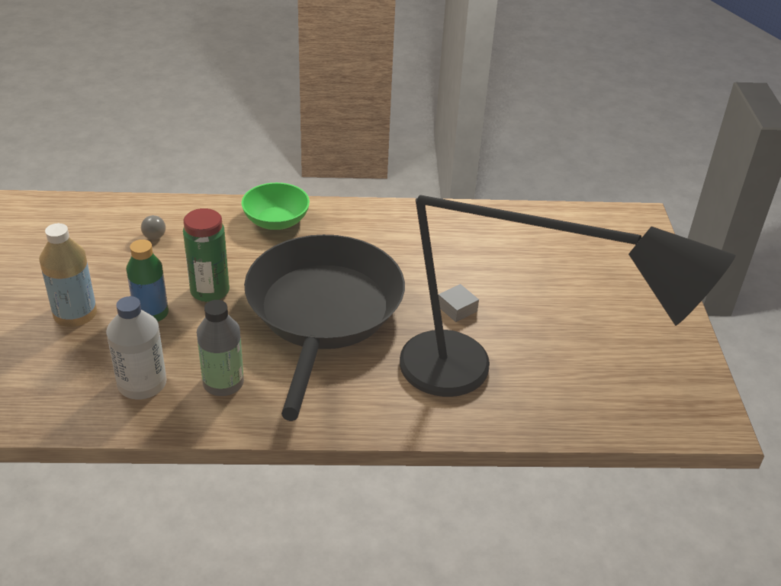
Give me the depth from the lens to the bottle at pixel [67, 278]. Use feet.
4.5
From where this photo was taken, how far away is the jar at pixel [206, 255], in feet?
4.7
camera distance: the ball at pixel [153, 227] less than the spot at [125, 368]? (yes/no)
no
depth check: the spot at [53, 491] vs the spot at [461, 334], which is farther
spot at [53, 491]
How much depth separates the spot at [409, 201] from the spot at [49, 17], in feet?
7.5
